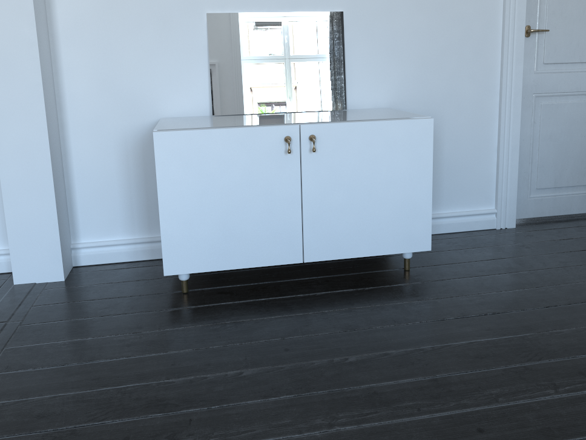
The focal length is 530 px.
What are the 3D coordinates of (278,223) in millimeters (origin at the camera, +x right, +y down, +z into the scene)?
(-61, 15, 2315)

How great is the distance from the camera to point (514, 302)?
2227mm

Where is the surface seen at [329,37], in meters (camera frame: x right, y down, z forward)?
(0.19, -0.94, 2.65)

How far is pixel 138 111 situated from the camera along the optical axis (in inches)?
103

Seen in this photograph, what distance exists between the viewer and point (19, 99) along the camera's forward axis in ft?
7.62

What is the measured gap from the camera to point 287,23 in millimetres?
2605

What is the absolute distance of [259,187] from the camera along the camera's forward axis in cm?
226

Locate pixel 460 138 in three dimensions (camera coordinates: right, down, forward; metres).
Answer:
(0.94, -0.46, 2.96)

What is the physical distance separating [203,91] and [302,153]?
0.73 meters

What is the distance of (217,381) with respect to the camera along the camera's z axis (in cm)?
177

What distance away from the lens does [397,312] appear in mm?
2173

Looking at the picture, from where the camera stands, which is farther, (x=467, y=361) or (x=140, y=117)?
(x=140, y=117)

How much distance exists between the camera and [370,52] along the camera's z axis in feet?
8.96

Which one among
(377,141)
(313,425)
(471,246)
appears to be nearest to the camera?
(313,425)

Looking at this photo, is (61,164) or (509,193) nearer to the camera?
(61,164)

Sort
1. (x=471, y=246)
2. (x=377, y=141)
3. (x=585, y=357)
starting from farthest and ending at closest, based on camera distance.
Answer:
(x=471, y=246)
(x=377, y=141)
(x=585, y=357)

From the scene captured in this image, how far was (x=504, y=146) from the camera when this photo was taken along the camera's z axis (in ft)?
9.82

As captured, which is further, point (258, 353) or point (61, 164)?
point (61, 164)

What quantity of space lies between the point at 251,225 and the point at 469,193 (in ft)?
4.68

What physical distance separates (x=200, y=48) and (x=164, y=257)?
3.45 ft

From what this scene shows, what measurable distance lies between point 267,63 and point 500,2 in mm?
1323

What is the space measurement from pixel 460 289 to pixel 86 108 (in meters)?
1.94

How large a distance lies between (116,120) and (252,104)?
0.67m
